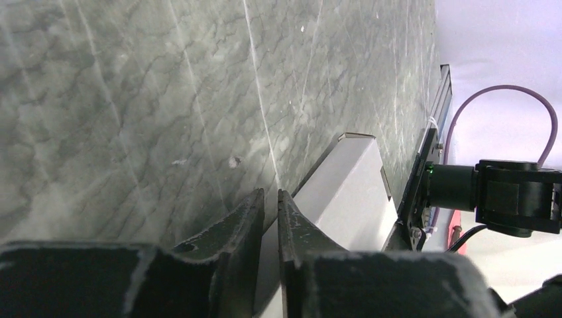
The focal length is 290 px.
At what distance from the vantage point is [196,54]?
0.394 ft

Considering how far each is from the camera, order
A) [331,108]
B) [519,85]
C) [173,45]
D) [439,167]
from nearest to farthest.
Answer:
[173,45], [331,108], [439,167], [519,85]

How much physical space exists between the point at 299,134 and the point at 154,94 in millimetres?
96

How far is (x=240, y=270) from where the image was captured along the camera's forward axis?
8.3 cm

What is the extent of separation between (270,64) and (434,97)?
16.90 inches

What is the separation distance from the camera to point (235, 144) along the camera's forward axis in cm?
14.0

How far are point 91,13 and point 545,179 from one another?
419 millimetres

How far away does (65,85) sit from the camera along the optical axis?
3.36 inches

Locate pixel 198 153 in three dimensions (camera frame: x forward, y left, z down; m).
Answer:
(0.123, 0.035, -0.003)

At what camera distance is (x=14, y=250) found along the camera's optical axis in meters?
0.034

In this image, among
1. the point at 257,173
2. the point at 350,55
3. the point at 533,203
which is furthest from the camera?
the point at 533,203

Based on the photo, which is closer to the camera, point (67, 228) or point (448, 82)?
point (67, 228)

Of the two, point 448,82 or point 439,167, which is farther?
point 448,82

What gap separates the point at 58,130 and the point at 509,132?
74.8 centimetres

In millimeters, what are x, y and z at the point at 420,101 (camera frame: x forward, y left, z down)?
(413, -204, -86)

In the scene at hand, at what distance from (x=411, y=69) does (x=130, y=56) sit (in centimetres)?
35.9

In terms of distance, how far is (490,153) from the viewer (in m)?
0.644

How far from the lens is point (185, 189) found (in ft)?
0.392

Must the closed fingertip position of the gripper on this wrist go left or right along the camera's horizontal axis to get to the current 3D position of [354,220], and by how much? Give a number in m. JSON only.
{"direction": "right", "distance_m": 0.056}

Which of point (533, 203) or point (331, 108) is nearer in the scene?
point (331, 108)

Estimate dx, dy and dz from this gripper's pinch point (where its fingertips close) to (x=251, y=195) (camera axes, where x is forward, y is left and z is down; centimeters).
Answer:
(-2.0, 0.7, -0.2)

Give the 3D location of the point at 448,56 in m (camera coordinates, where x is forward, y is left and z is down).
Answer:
(0.558, -0.331, -0.205)

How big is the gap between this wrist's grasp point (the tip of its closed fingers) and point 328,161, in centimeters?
6.5

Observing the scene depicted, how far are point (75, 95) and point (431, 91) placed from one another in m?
0.499

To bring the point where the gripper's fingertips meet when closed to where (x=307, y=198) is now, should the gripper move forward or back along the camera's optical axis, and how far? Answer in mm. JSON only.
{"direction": "forward", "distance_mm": 21}

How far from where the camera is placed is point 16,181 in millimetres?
78

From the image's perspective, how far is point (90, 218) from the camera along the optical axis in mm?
92
